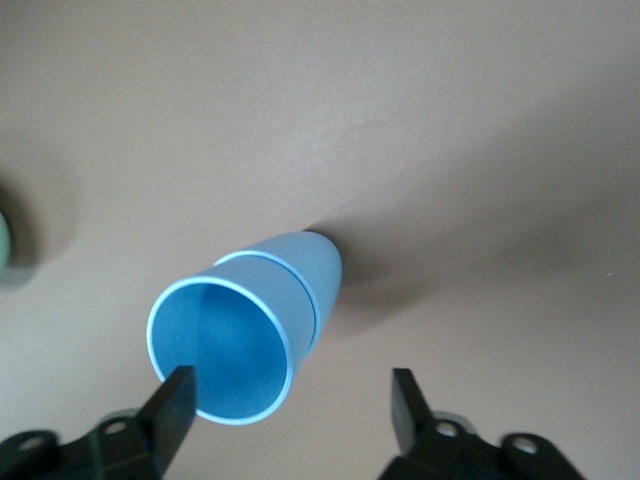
Sideways adjustment for the cup at <245, 329>? In centimetres, please. Format: JSON Positive means right. Answer: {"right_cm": -3.3}
How far ahead of the fingertips is the cup at <245, 329>, measured along the gripper's pointing direction? In centimetres, please. Format: JSON Answer: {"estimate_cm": 6.1}
